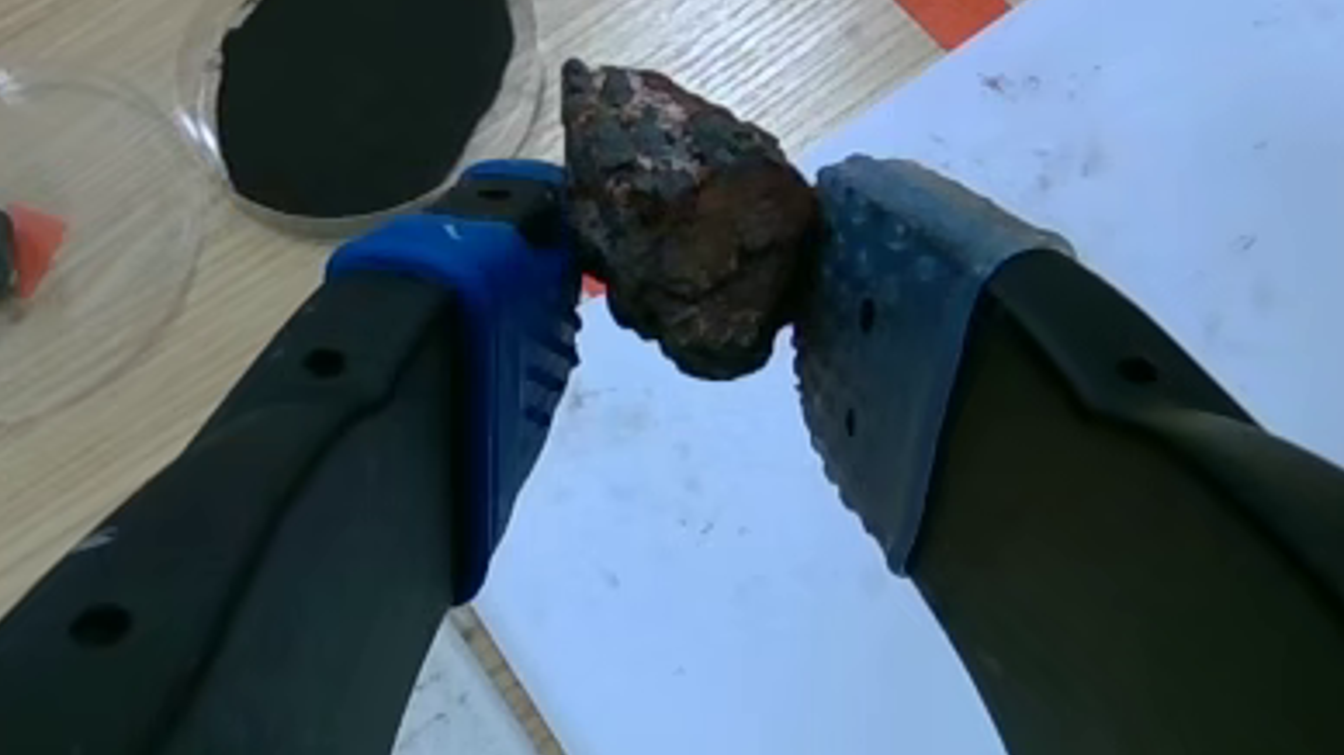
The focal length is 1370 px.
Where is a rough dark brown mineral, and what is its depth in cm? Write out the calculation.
Position in the image: (687, 199)
Edges: (565, 160), (793, 290)
Span in the image = √((793 - 565)² + (290 - 160)²) = 262 px
Actual span ≈ 2.8 cm
Distance from the camera = focal length · actual span / span in the image = 1370 · 2.8 / 262 = 14.6 cm
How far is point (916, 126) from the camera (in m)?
0.31
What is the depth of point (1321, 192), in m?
0.29
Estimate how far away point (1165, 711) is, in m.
0.09
